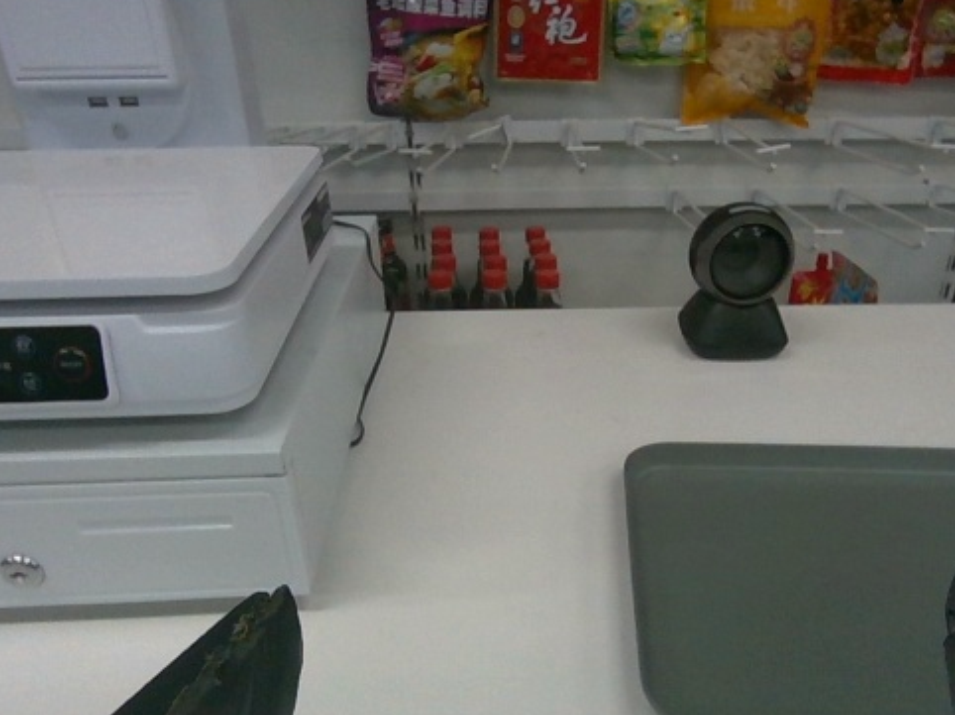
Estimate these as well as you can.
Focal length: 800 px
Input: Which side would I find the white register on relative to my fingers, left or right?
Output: Left
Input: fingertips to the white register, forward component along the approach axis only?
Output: 0.260 meters
